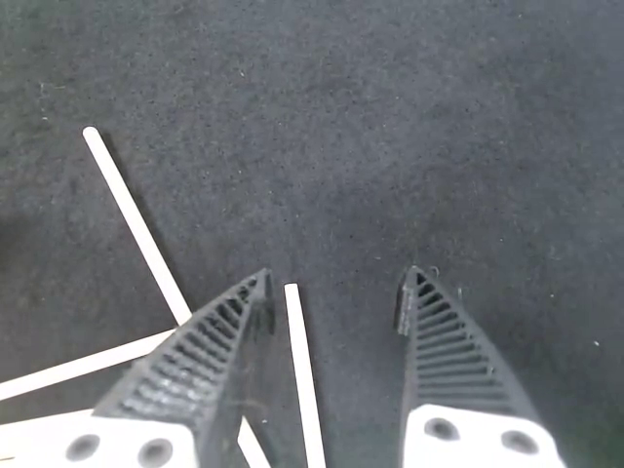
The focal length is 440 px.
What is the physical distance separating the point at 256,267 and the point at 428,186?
0.237 feet

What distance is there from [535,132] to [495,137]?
0.014 metres

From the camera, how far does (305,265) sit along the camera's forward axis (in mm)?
168

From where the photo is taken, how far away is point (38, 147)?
0.197m

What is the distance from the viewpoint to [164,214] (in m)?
0.182

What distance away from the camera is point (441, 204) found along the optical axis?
0.165 meters

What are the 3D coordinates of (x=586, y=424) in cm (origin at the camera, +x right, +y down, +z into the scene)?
(9.2, 6.4, 14.4)

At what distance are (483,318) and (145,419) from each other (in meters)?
0.118

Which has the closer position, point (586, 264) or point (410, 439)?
point (410, 439)

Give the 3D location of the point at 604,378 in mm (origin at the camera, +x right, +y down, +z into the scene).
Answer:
(98, 50, 146)

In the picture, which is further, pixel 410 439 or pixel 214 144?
pixel 214 144

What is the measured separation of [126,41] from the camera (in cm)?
20.1

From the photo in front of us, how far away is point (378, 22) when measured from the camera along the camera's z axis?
18.2 centimetres

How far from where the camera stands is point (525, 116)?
0.166 m

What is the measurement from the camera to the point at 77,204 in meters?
0.189

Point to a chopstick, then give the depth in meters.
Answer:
(300, 370), 0.158 meters

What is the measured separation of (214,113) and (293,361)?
10.6 cm
